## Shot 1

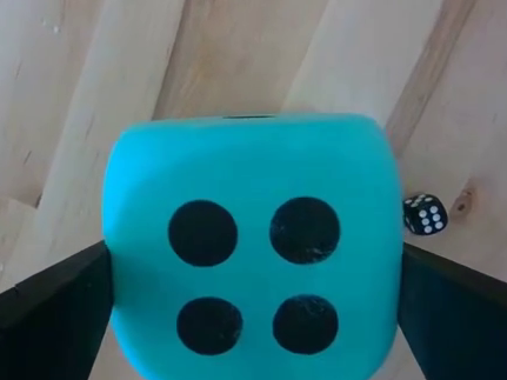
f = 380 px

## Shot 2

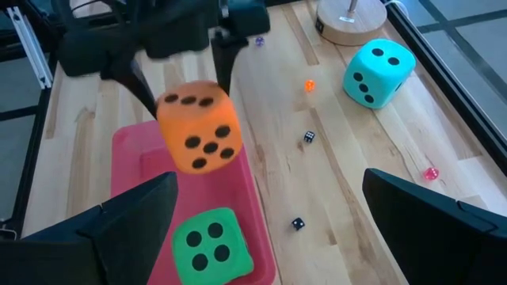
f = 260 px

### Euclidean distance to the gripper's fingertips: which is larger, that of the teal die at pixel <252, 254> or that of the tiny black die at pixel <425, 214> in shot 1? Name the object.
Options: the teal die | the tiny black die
the tiny black die

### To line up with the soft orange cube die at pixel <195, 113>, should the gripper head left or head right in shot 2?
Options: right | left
left

